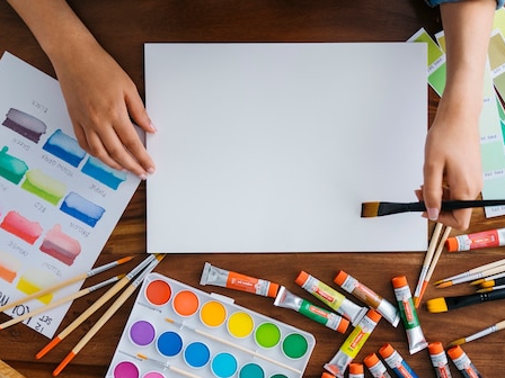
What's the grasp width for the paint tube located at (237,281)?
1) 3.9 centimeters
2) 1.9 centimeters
2
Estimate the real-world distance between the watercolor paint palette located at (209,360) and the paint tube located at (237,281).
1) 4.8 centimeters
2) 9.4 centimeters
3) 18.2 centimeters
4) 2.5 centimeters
2
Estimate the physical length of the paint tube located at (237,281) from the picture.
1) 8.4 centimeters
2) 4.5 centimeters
1
